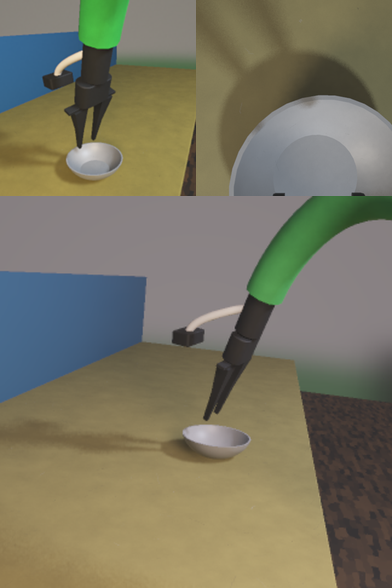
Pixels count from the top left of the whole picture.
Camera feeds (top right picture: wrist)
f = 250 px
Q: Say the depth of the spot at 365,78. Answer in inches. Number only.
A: 8.5
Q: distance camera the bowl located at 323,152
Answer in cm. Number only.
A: 20.4
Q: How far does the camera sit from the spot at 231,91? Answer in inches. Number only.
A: 7.9
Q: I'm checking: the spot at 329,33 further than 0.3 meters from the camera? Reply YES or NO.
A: NO.
